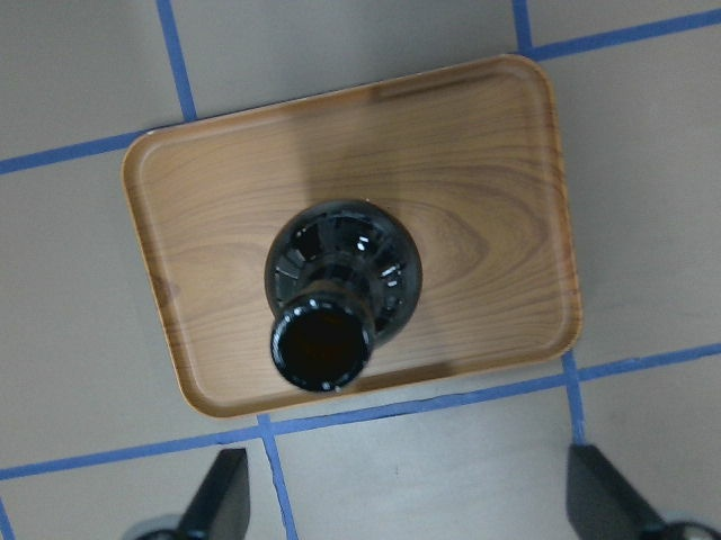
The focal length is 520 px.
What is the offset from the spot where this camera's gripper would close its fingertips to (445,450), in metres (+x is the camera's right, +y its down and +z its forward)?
(0.052, 0.087, 0.258)

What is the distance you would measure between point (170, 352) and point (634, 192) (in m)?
0.366

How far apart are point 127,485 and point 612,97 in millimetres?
482

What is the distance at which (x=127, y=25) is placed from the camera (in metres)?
0.367

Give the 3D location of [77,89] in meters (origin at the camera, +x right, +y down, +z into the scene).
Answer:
(-0.208, -0.130, 0.375)

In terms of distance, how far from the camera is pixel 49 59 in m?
0.371

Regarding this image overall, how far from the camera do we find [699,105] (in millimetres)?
369

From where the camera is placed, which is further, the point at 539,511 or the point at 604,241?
the point at 539,511

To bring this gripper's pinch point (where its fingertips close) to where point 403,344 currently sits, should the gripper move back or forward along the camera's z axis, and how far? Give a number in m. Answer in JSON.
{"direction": "forward", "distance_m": 0.240}

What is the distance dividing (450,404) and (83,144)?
33.9 cm

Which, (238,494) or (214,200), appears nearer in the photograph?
(238,494)

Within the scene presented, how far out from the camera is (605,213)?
0.383 metres

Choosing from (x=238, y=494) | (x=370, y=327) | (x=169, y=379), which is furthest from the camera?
(x=169, y=379)

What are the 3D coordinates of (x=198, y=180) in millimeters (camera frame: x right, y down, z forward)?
(-122, -65, 382)

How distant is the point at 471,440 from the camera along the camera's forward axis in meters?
0.416

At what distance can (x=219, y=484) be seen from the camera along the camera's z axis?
0.125 m

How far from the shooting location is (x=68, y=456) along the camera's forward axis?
426 millimetres

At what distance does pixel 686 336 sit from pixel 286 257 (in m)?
0.333

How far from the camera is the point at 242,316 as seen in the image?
39.9 centimetres

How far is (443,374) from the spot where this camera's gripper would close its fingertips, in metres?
0.249

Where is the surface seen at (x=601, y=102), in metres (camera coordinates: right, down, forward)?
(0.167, -0.118, 0.370)

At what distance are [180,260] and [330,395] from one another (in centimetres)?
15.5

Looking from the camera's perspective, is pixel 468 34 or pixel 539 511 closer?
pixel 468 34

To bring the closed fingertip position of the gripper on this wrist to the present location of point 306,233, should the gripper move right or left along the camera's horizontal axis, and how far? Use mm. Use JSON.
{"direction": "left", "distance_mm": 37}

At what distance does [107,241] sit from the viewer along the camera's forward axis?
1.290 feet

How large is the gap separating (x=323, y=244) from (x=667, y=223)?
0.292 metres

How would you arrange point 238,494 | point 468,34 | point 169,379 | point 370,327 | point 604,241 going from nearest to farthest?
point 238,494, point 370,327, point 468,34, point 604,241, point 169,379
